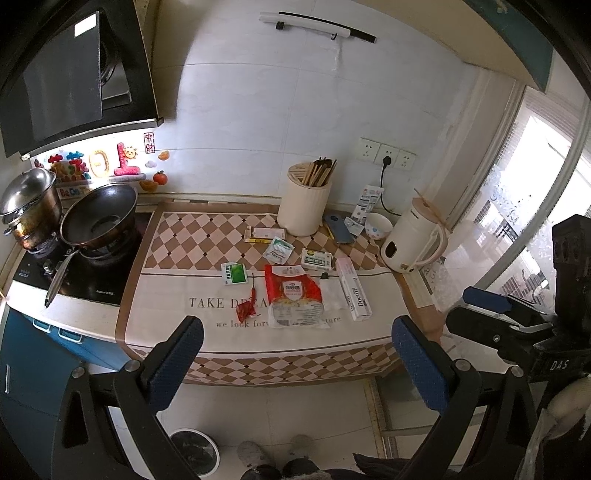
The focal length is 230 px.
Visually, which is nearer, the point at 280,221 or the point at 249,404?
the point at 280,221

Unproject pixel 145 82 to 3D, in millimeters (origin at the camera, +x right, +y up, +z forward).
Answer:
(-398, 435, 370)

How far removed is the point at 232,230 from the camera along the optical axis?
2.478 ft

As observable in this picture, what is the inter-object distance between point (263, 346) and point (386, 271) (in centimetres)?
49.6

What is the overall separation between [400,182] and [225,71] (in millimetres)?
791

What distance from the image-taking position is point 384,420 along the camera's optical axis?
0.98 m

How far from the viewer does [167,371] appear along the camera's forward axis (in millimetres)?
72

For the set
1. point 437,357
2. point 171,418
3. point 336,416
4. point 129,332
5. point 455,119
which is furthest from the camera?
point 336,416

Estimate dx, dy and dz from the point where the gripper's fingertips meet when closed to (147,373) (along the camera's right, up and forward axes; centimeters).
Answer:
(-5.6, -1.3, -6.9)

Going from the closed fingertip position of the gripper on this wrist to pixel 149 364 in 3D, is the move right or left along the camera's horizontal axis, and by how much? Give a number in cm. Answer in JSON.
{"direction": "left", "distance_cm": 5.8}

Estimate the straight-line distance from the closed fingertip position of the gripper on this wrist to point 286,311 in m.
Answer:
0.47

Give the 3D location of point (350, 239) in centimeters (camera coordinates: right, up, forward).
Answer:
(19.7, 3.1, 82.5)

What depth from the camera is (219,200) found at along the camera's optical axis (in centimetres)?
82.3

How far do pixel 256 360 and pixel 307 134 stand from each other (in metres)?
0.69

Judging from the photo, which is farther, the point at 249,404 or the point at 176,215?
the point at 249,404

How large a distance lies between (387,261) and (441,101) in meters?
0.67

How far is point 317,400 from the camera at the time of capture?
1061 millimetres

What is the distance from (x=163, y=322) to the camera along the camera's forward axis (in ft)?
1.57

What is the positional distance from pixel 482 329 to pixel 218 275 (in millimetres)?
624

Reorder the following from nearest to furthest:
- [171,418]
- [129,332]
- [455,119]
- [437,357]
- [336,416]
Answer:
[437,357] < [129,332] < [455,119] < [171,418] < [336,416]

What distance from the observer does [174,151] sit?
649 millimetres

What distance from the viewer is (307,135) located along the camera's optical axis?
69.2cm

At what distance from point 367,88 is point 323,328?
745 mm

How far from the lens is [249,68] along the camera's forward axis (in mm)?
499

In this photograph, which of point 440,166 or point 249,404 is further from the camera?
point 249,404

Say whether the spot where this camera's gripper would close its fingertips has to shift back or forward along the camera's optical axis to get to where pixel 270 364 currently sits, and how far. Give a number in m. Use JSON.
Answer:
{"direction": "forward", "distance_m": 0.410}

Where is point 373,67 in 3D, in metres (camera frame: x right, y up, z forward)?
(0.243, 0.573, 0.515)
